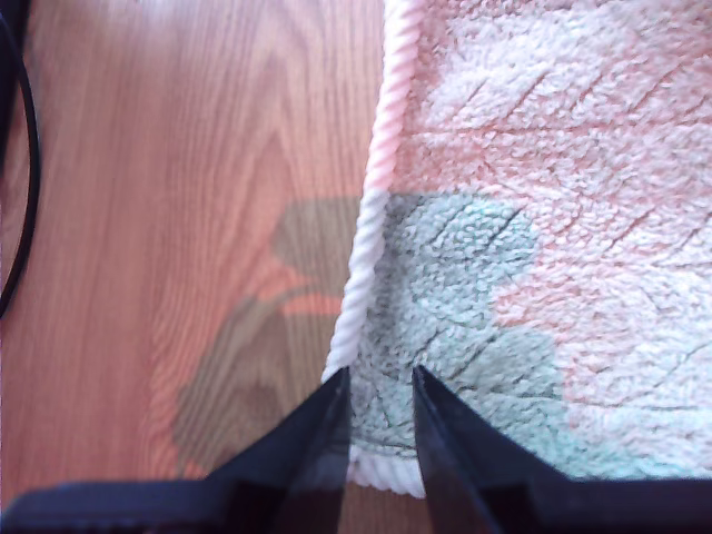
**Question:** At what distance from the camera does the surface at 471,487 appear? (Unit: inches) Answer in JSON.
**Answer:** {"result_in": 3.1}

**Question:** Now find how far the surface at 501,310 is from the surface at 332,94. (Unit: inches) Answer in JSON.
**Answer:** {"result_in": 4.3}

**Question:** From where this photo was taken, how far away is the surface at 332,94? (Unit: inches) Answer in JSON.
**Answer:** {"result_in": 7.9}

